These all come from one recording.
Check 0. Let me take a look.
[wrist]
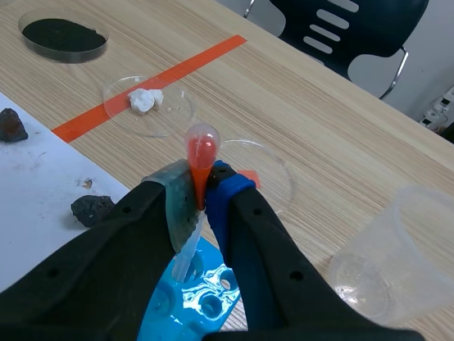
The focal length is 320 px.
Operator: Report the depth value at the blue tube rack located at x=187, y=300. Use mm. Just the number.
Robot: 148
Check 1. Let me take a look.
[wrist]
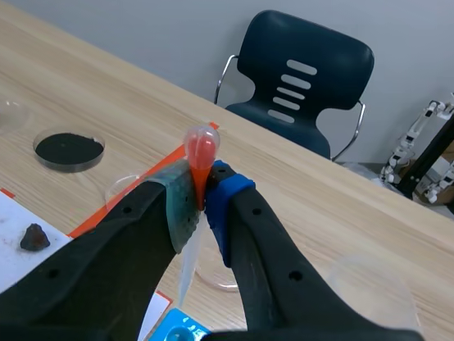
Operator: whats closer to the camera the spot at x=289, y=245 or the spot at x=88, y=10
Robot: spot at x=289, y=245
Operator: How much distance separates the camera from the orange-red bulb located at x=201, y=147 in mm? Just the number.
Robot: 105
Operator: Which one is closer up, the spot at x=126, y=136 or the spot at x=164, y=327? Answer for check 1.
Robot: spot at x=164, y=327
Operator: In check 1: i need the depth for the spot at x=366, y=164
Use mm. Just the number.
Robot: 1863
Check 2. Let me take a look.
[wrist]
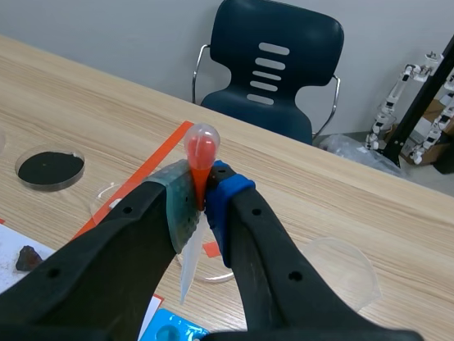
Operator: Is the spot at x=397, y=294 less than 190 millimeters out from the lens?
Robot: no
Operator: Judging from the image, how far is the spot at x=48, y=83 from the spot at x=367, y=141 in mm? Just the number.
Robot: 1657
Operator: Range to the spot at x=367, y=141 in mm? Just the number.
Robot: 1812
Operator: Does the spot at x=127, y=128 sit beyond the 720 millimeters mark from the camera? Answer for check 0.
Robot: no
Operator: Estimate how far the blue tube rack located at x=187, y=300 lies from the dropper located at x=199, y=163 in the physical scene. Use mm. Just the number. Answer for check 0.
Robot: 75
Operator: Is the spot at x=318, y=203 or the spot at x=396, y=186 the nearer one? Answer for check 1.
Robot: spot at x=318, y=203
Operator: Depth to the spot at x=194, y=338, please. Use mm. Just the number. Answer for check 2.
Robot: 260
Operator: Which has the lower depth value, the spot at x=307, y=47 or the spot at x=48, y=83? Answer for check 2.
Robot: spot at x=48, y=83
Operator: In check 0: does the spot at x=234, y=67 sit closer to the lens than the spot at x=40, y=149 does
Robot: no
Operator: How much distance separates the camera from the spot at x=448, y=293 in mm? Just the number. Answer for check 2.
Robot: 419
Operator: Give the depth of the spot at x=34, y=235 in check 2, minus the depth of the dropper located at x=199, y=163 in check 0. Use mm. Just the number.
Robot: 272
